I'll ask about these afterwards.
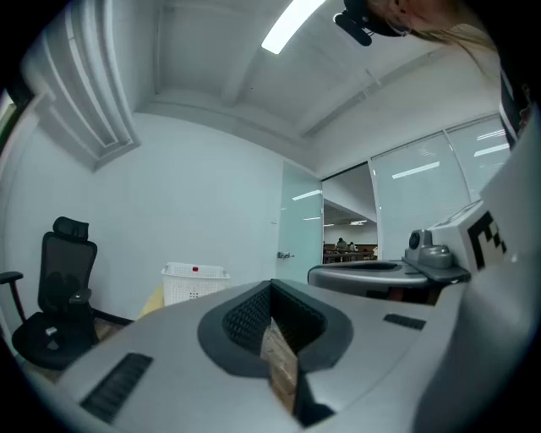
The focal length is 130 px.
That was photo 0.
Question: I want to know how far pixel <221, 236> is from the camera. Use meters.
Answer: I'd say 1.38 m.

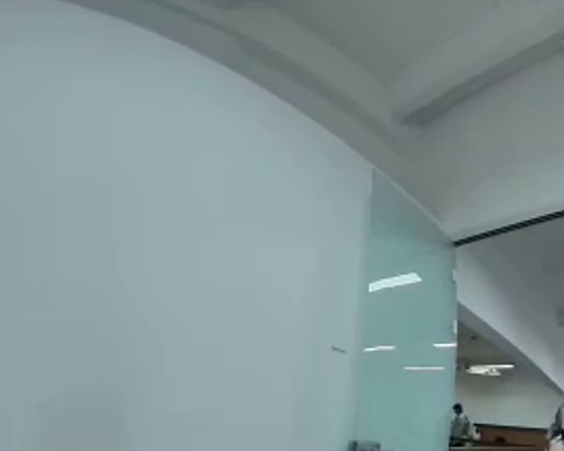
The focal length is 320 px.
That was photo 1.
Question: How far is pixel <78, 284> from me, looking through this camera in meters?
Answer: Approximately 0.82 m.

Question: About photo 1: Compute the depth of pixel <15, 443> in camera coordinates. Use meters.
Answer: Looks like 0.52 m.

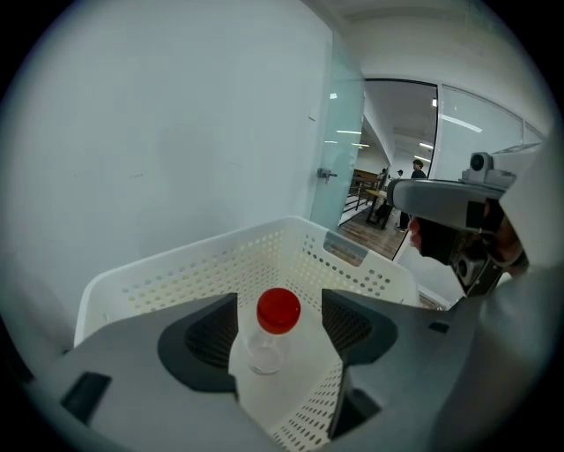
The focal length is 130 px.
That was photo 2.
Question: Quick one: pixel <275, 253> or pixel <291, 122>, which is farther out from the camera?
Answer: Pixel <291, 122> lies farther out.

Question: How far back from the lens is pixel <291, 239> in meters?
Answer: Looks like 0.30 m.

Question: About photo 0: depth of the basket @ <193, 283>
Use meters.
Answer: Around 0.55 m.

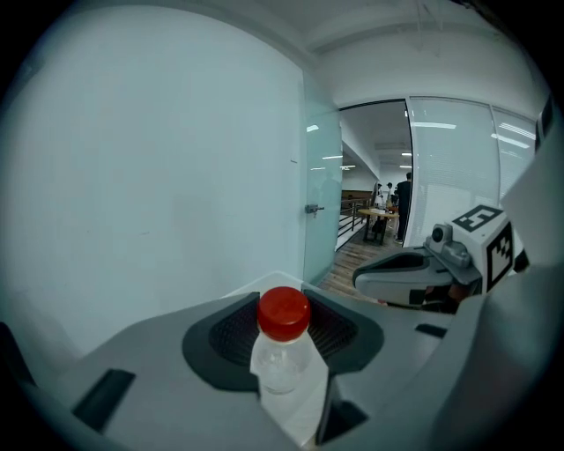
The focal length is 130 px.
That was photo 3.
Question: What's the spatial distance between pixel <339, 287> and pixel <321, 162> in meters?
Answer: My estimate is 1.57 m.

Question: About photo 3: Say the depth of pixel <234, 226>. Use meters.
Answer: I'd say 0.80 m.

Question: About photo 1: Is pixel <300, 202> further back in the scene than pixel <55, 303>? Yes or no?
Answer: yes

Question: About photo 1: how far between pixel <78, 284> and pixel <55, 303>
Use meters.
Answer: approx 0.09 m

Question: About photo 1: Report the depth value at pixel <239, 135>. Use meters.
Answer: Estimated at 1.43 m.

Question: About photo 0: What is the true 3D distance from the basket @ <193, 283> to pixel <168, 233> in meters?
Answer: Approximately 0.86 m.

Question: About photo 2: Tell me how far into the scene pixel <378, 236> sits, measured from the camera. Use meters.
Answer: Its depth is about 2.57 m.

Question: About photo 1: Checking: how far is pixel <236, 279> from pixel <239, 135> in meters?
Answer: About 0.65 m.

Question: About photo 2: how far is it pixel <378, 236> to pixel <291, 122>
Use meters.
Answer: Estimated: 2.91 m.

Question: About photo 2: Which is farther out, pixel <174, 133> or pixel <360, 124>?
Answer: Pixel <360, 124> is further.

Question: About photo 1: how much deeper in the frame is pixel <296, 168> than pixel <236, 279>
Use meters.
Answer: Around 0.43 m deeper.

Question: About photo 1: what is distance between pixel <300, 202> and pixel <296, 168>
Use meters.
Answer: Roughly 0.18 m in a straight line.

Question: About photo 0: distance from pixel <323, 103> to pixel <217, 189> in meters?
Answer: That's roughly 2.45 m.

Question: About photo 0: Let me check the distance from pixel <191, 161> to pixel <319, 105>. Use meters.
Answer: Roughly 2.45 m in a straight line.

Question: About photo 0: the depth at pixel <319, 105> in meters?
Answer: Around 1.88 m.

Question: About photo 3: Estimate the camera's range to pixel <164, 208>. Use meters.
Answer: Roughly 0.50 m from the viewpoint.

